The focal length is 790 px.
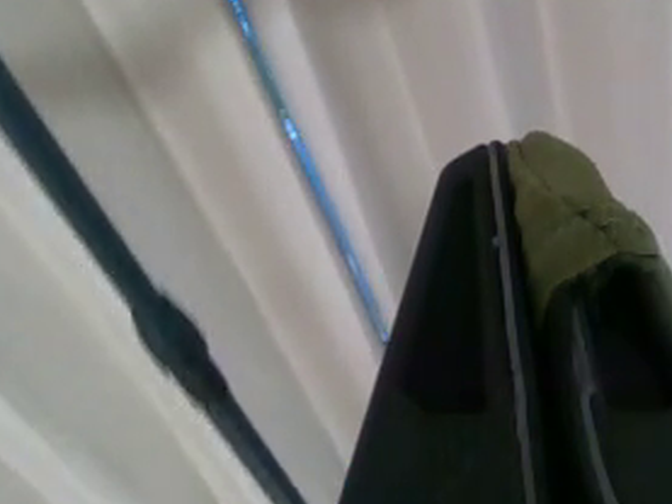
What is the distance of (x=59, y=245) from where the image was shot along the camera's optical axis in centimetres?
73.4

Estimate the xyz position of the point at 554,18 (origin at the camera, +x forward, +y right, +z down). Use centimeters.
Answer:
(72.9, 20.9, -22.6)

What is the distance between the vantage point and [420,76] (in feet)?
2.373

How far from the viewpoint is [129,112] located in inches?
27.76

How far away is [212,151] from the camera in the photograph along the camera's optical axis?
2.375 feet

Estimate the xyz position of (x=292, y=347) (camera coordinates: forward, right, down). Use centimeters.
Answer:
(97.3, -4.9, 11.1)

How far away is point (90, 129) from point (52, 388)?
0.335 metres

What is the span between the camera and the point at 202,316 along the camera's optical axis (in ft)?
2.855

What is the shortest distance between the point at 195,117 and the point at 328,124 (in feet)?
0.383

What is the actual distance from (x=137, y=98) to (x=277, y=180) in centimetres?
13.7

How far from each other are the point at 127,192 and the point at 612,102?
0.482 m

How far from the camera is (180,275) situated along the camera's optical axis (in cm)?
82.9

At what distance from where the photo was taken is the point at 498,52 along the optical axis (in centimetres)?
67.7

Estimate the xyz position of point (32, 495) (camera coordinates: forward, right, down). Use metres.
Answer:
(1.109, -0.384, 0.311)

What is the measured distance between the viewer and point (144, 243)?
78.3 centimetres

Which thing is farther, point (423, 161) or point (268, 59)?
point (423, 161)

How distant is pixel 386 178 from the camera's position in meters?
0.791

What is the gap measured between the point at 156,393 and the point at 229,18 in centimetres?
51.5

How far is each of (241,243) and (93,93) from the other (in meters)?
0.220
